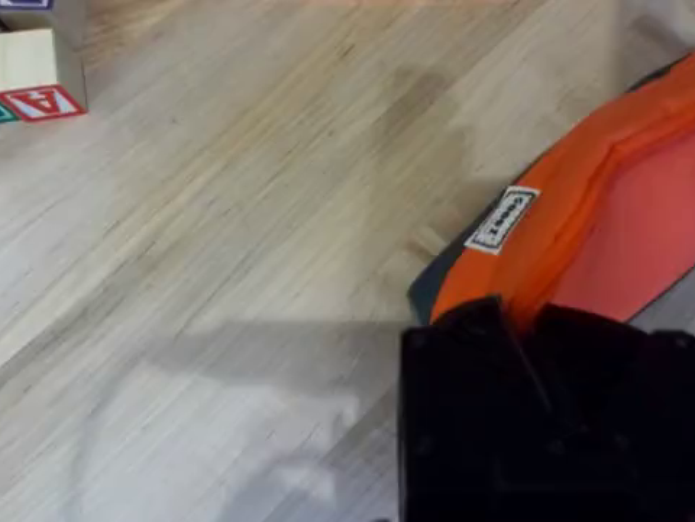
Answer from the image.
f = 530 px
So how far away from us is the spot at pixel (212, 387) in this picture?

Approx. 25.7 cm.

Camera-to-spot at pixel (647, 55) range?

Approx. 30.1 cm.

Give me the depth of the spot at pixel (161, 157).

Approx. 28.3 cm.

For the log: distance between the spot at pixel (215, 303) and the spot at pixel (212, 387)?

Approx. 4.0 cm.

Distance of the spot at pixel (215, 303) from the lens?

Approx. 26.6 cm.

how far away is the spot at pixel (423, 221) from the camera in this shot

Approx. 27.7 cm.

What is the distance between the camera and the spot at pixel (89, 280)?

Approx. 26.8 cm.

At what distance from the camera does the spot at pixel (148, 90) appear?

Approx. 29.1 cm.

